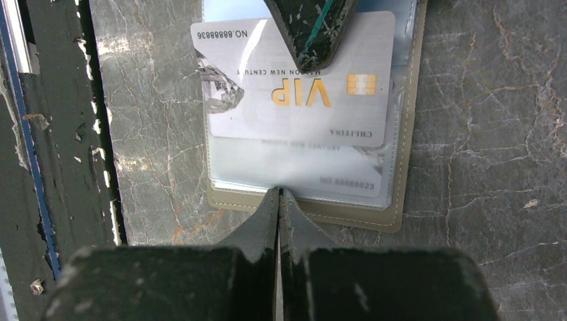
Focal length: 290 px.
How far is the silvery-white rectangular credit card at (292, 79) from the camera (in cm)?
13.2
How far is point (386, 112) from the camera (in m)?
0.12
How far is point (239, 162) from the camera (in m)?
0.15
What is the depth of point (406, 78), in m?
0.13
